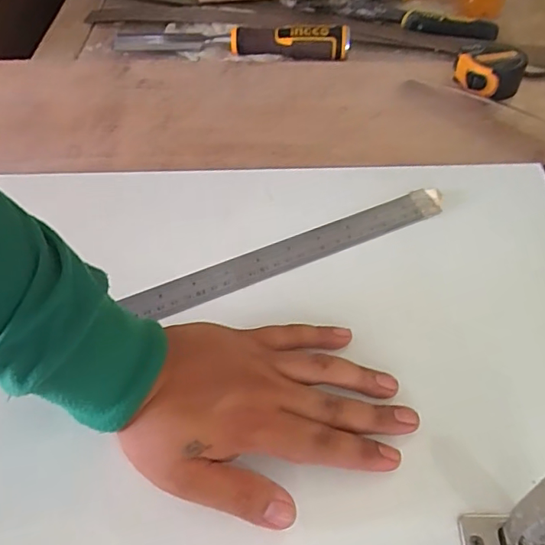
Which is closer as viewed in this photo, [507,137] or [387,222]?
[387,222]

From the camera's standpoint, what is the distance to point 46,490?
301 mm

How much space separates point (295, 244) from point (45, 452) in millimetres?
219

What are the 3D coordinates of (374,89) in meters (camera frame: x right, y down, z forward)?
(0.109, -0.194, 0.554)

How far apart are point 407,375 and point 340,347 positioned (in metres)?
0.046

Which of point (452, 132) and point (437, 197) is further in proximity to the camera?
point (452, 132)

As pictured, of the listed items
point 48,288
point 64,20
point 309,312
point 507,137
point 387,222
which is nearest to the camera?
point 48,288

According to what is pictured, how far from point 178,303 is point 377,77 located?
1.163 ft

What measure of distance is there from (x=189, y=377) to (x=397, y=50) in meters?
0.485

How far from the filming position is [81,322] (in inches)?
10.66

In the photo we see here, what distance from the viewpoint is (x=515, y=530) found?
0.867 feet

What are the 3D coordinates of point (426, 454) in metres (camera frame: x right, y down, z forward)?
(0.091, 0.107, 0.308)

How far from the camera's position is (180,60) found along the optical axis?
598mm

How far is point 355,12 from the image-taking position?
637mm

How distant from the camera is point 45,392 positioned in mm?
269

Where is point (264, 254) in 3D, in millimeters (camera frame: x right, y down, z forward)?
(-6, -13, 398)

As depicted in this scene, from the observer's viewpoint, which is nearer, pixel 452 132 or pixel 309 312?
pixel 309 312

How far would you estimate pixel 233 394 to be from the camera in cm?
28.9

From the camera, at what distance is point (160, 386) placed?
0.955 ft

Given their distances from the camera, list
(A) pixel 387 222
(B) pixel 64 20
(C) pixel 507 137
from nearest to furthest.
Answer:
(A) pixel 387 222 < (C) pixel 507 137 < (B) pixel 64 20

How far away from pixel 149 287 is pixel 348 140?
0.828ft

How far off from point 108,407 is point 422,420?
18.4cm

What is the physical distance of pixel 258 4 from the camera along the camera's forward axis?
0.658 m
